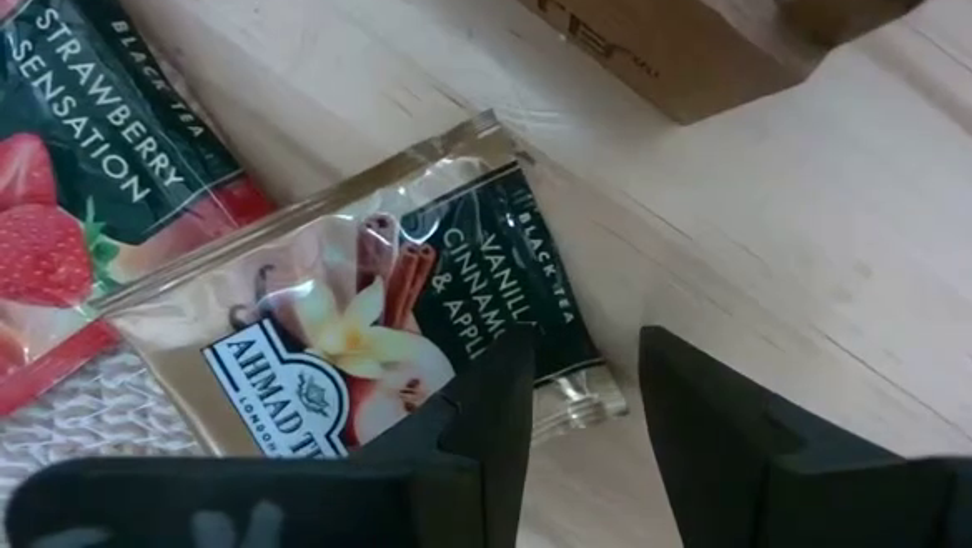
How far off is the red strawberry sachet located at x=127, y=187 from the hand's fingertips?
approximately 88 mm

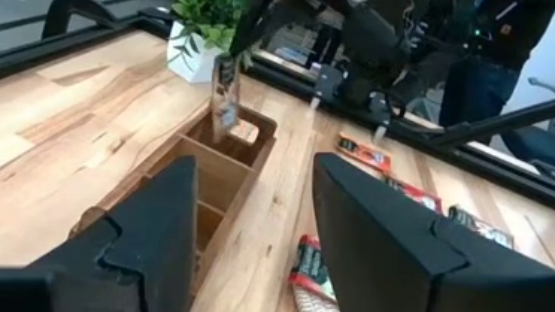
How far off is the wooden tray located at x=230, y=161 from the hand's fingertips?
approximately 291 mm

